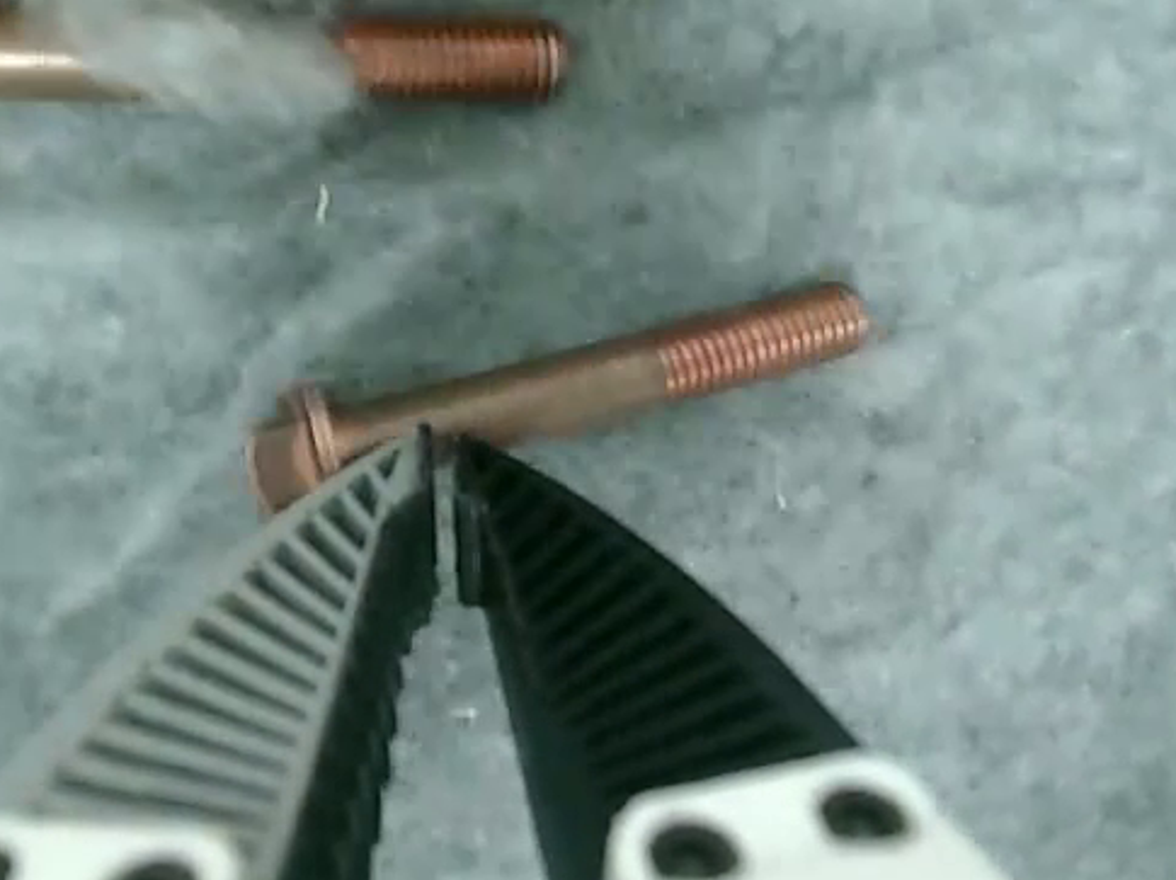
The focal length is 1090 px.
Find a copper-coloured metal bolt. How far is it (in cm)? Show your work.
Pixel: (563, 386)
Endpoints: (249, 458), (862, 301)
Apparent size = sqrt((862 - 249)^2 + (458 - 301)^2) = 633 px
True size ≈ 7.4 cm
Depth = focal length * true size / apparent size = 1090 * 7.4 / 633 = 12.7 cm
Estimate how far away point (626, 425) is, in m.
0.13
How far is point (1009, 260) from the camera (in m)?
0.14
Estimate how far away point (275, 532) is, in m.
0.11
